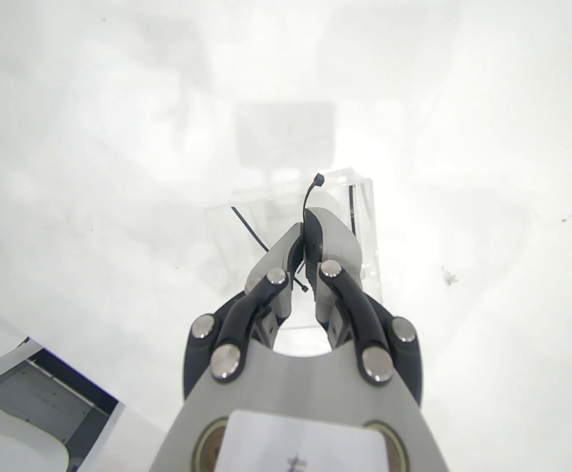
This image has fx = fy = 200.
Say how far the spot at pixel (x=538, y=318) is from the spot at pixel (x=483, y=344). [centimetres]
4.7
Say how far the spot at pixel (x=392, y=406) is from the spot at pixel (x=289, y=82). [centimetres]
15.4
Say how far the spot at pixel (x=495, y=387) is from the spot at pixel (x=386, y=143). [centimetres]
25.5
